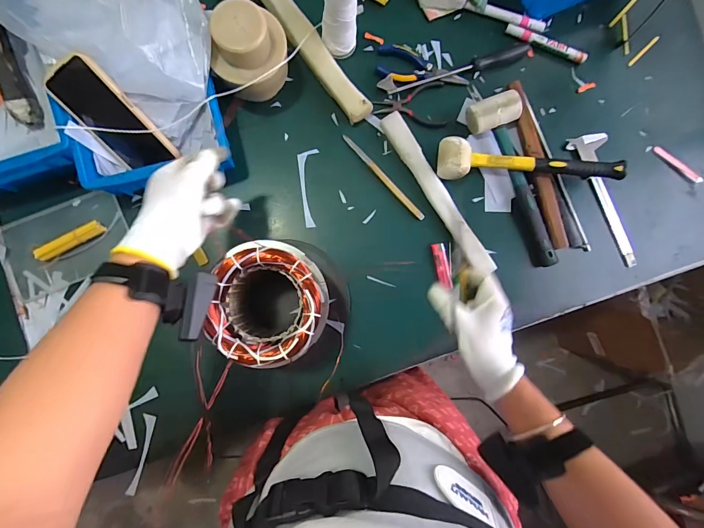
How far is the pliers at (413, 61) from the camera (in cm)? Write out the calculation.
Opposite edges: (376, 67), (439, 71)
Actual size across the view ≈ 10.3 cm
Size in pixels = sqrt((439 - 376)^2 + (71 - 67)^2) = 63 px
Focal length ≈ 360 px
Depth = focal length * actual size / size in pixels = 360 * 10.3 / 63 = 58.9 cm
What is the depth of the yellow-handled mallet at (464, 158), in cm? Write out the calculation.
Opposite edges: (436, 161), (625, 161)
Actual size across the view ≈ 29.7 cm
Size in pixels = 625 - 436 = 189 px
Depth = focal length * actual size / size in pixels = 360 * 29.7 / 189 = 56.6 cm
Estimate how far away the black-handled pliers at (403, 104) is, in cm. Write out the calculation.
Opposite edges: (373, 102), (447, 122)
Actual size across the view ≈ 12.5 cm
Size in pixels = sqrt((447 - 373)^2 + (122 - 102)^2) = 77 px
Depth = focal length * actual size / size in pixels = 360 * 12.5 / 77 = 58.4 cm
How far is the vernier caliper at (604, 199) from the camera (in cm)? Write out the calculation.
Opposite edges: (597, 133), (627, 267)
Actual size across the view ≈ 22.9 cm
Size in pixels = sqrt((627 - 597)^2 + (267 - 133)^2) = 137 px
Depth = focal length * actual size / size in pixels = 360 * 22.9 / 137 = 60.2 cm
